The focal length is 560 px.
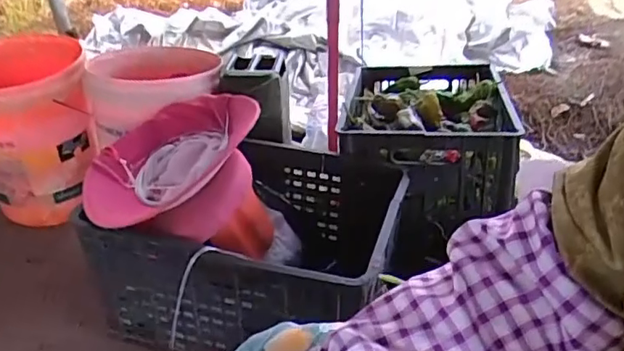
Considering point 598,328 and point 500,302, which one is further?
point 500,302

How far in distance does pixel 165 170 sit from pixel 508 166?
25.80 inches

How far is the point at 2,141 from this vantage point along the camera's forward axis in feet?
3.969

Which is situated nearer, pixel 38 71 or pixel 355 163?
pixel 355 163

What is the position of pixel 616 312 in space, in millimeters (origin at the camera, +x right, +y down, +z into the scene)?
(176, 80, 324)

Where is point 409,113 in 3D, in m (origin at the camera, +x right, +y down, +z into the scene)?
(0.215, -0.137, 1.234)

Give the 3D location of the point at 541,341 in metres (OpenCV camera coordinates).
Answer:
(0.151, 0.109, 0.367)

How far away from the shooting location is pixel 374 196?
3.814 ft

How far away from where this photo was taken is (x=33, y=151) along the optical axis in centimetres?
125.4

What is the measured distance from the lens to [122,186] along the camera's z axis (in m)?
0.979

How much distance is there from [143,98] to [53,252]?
0.442m

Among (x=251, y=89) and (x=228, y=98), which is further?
(x=251, y=89)

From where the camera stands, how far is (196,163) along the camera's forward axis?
1.001 m

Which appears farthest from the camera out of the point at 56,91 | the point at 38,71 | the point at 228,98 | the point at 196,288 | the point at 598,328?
the point at 38,71

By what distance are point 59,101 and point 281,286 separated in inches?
27.97

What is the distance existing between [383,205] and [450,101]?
380 millimetres

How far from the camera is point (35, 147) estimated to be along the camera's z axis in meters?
1.254

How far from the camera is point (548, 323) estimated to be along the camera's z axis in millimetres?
362

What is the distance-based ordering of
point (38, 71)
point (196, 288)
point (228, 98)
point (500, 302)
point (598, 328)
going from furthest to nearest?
point (38, 71), point (228, 98), point (196, 288), point (500, 302), point (598, 328)

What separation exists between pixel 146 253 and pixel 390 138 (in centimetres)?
51.3

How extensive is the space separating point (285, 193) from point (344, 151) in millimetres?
155

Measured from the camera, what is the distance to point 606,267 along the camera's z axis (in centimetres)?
30.8

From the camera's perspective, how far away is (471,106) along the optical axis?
1293mm
